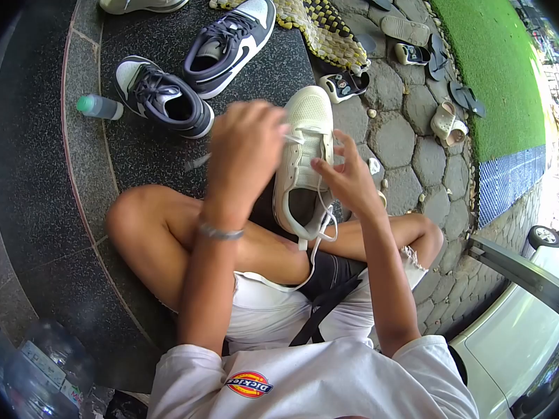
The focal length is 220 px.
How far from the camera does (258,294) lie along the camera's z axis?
354mm

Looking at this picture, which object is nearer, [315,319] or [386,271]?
[386,271]

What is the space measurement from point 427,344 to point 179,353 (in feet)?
1.24

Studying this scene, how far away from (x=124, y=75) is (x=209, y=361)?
55.1cm

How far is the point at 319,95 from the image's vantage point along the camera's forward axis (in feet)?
1.18

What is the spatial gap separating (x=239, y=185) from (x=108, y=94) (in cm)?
44.8

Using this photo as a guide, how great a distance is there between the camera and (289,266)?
1.225 ft

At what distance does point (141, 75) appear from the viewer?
0.29 meters

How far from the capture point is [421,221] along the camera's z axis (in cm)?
42.6

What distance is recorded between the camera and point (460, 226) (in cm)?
77.1

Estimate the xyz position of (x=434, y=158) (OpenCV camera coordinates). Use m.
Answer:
(0.601, -0.202, 0.659)

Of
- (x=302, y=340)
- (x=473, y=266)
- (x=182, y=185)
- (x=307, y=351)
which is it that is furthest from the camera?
(x=473, y=266)

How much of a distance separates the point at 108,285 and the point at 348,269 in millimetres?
487

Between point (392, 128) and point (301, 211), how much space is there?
47.0 cm

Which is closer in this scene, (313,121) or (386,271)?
(386,271)

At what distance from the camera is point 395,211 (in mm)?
689

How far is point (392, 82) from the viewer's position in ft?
1.85

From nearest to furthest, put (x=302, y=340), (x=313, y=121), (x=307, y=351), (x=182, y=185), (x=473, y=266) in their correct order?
(x=307, y=351), (x=302, y=340), (x=313, y=121), (x=182, y=185), (x=473, y=266)

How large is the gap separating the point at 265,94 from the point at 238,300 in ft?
1.30

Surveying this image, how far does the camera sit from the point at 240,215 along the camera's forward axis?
242 mm

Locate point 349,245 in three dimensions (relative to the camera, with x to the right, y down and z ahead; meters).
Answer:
(0.148, 0.075, 0.434)

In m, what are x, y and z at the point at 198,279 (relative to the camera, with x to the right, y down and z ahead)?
(-0.103, 0.088, 0.249)

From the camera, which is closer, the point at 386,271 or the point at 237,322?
the point at 386,271
